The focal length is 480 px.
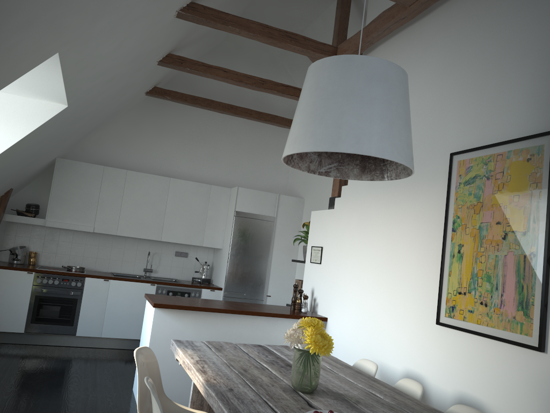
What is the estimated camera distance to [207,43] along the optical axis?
6850mm

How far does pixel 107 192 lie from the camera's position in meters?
6.46

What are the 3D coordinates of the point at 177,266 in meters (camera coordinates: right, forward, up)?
(-1.47, 7.20, -0.91)

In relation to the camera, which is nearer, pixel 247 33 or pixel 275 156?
pixel 247 33

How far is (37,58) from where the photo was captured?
9.80 feet

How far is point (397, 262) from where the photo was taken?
376 cm

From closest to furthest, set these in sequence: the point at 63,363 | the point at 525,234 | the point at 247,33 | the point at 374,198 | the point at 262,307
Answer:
the point at 525,234, the point at 374,198, the point at 247,33, the point at 262,307, the point at 63,363

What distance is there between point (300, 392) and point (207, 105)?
17.6 ft

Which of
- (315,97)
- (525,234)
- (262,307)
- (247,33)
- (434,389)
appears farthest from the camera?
(262,307)

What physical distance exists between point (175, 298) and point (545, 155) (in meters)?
3.41

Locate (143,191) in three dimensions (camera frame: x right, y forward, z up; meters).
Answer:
(-1.84, 6.63, 0.21)

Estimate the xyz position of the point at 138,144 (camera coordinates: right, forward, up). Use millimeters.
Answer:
(-2028, 7096, 924)

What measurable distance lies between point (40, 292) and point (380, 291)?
4.24 m

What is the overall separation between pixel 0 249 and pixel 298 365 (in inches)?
217

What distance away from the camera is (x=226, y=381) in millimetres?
2421

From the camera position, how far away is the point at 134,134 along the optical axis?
279 inches

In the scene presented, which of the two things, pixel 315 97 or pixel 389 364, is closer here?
pixel 315 97

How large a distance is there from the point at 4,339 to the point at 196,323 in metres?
3.01

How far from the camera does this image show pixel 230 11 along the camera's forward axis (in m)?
6.00

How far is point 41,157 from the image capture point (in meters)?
5.60

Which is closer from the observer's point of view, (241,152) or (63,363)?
(63,363)

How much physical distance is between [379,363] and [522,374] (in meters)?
1.35

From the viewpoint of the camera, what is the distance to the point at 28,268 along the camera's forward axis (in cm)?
589
